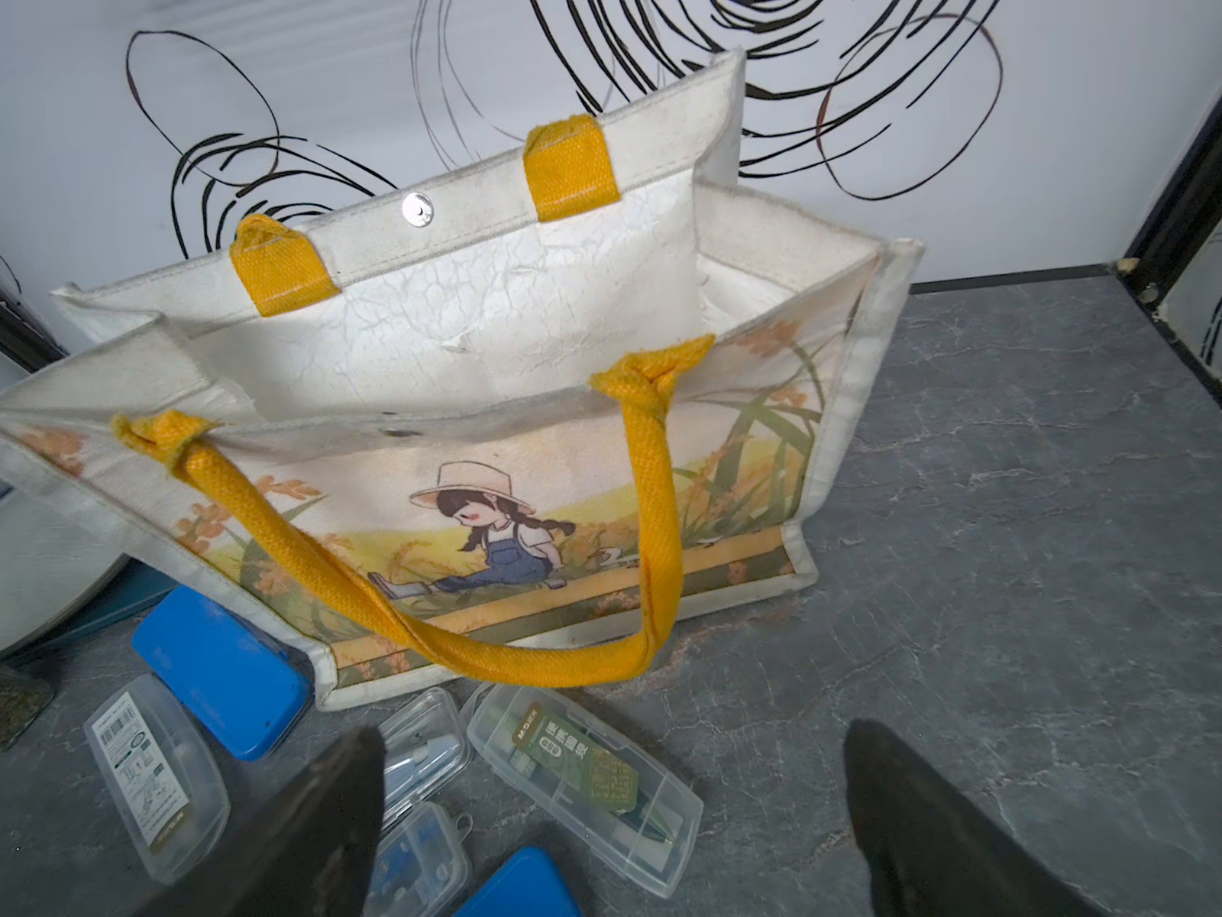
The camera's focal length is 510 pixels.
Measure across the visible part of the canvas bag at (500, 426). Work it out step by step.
Real size ≈ 32.0 cm
Endpoints: (132, 554), (908, 285)
Apparent size = √((908 - 132)² + (554 - 285)²) = 821 px
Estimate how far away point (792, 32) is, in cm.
35.8
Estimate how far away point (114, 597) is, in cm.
40.8
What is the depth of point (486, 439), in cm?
20.3
